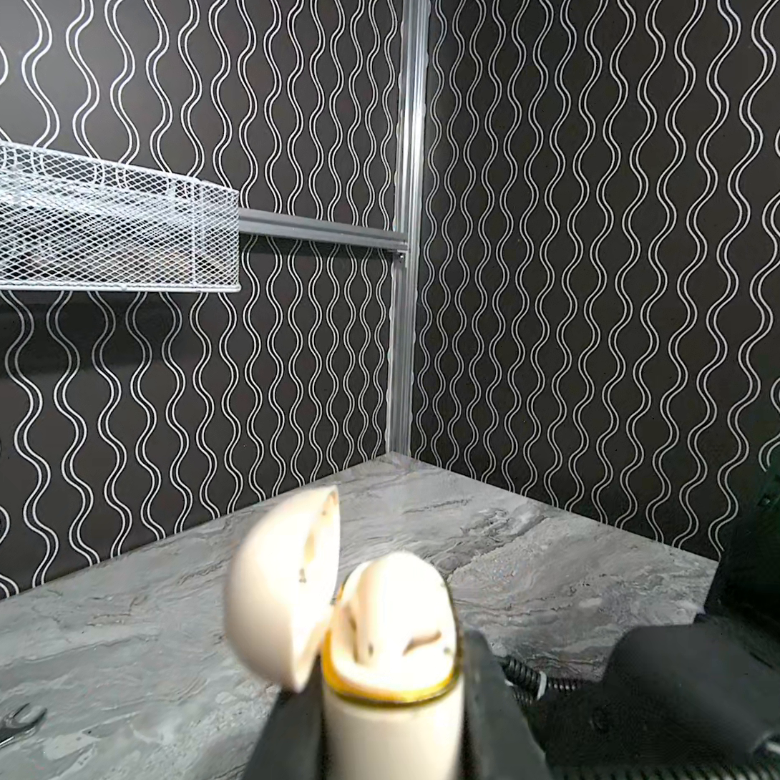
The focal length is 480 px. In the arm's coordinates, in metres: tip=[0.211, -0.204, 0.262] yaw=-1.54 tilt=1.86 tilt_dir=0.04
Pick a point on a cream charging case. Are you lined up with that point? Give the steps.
Cream charging case: pixel (392, 745)
Where the gripper would land if lowered vertically: below the image
Offset right in the image ≈ -0.002 m
Offset up in the image ≈ -0.030 m (as if seen from straight overhead; perspective puts the point's pixel above the landing spot)
Image right, in the arm's axes = (cos(yaw), sin(yaw)) = (cos(-1.54), sin(-1.54)) = (0.031, -1.000)
Image up, in the arm's axes = (-sin(yaw), cos(yaw)) = (1.000, 0.031)
Move = offset right × image right + offset up × image up = -0.002 × (0.031, -1.000) + (-0.030) × (1.000, 0.031) = (-0.030, 0.001) m
Goal = tip + move = (0.211, -0.204) + (-0.030, 0.001) = (0.181, -0.203) m
Length of the move = √((-0.030)² + 0.001²) = 0.030 m
Lined up (within 0.02 m)? 0.030 ≥ 0.02, so no
